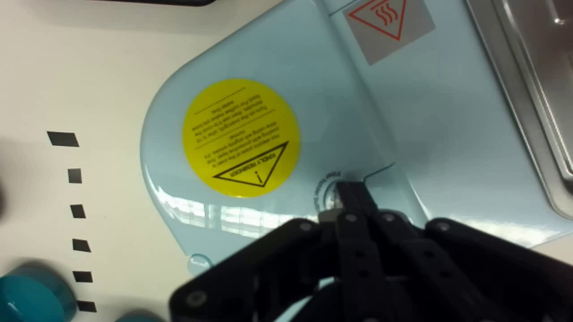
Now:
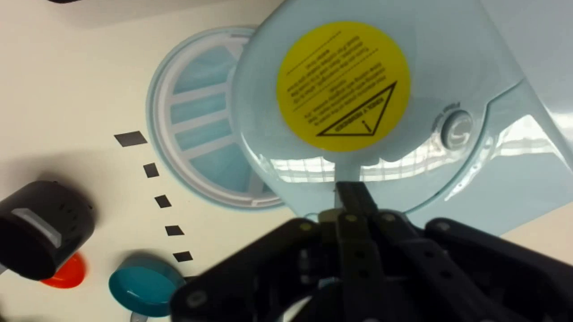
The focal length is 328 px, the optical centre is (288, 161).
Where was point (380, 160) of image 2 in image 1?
[268, 212]
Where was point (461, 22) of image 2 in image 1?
[347, 106]
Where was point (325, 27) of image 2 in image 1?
[233, 81]
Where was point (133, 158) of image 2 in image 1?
[59, 158]
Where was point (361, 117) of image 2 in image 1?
[254, 168]
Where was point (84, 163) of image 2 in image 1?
[4, 153]
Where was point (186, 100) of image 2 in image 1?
moved
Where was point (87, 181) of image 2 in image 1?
[1, 172]
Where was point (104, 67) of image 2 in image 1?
[55, 65]
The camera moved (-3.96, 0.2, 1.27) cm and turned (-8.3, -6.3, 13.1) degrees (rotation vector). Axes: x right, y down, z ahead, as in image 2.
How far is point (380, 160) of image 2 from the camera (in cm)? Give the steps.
Match in image 1: (268, 212)
Lens distortion: small
With the camera's turn undone = (268, 212) rotated by (8.3, 6.3, -13.1) degrees = (310, 164)
Shift in x = 310 - 380 = -70 px
Pixels from centre = 310 - 288 = 22 px
Depth = (focal length * move right - pixels from centre * move ahead) / shift = (328 * (-3.96) - 22 * 1.27) / (-70) = (-1298.88 - 27.94) / (-70) = -1326.82 / (-70) = 19.0 cm
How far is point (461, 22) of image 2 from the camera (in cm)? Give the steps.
Match in image 1: (347, 106)
Lens distortion: small
With the camera's turn undone = (347, 106) rotated by (8.3, 6.3, -13.1) degrees = (367, 37)
Shift in x = 367 - 461 = -94 px
Pixels from centre = 367 - 288 = 79 px
Depth = (focal length * move right - pixels from centre * move ahead) / shift = (328 * (-3.96) - 79 * 1.27) / (-94) = (-1298.88 - 100.33) / (-94) = -1399.21 / (-94) = 14.9 cm
